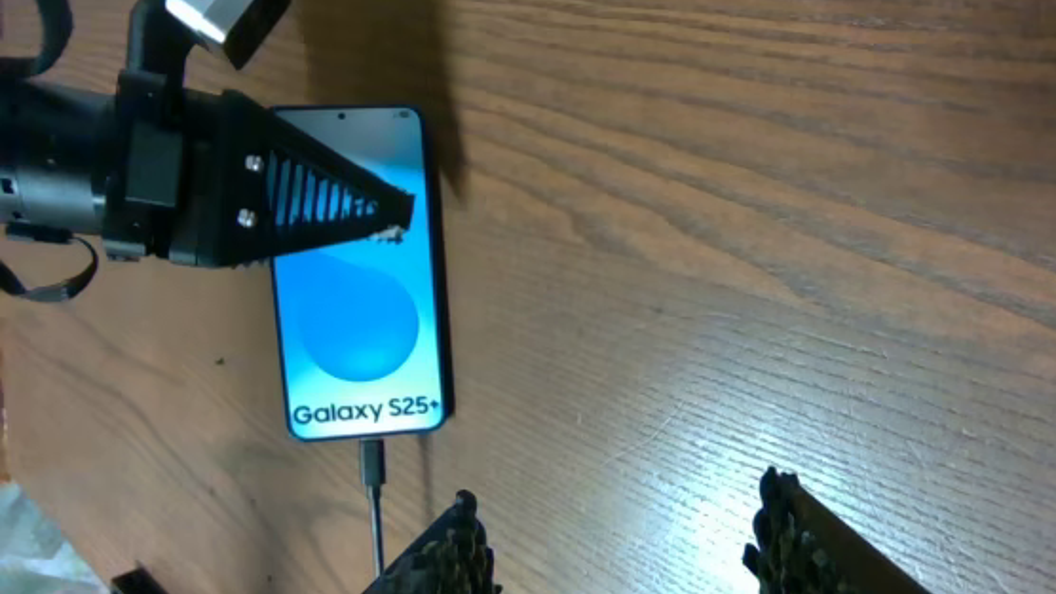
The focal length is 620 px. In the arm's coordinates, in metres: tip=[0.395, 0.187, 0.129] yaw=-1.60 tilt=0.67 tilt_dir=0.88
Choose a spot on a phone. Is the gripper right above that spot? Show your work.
Phone: pixel (361, 289)
Spot straight below the gripper: (815, 412)
Error right in the picture ≈ -0.199 m
Error up in the picture ≈ 0.041 m
Picture right, in the arm's axes = (cos(yaw), sin(yaw)) = (cos(-1.60), sin(-1.60)) = (-0.029, -1.000)
Picture up, in the arm's axes = (-sin(yaw), cos(yaw)) = (1.000, -0.029)
Move = error right × picture right + error up × picture up = -0.199 × (-0.029, -1.000) + 0.041 × (1.000, -0.029) = (0.047, 0.198) m
New position = tip + move = (0.395, 0.187) + (0.047, 0.198) = (0.442, 0.385) m
Distance to move = √(0.047² + 0.198²) = 0.204 m
Lined up (within 0.02 m)? 0.204 ≥ 0.02, so no
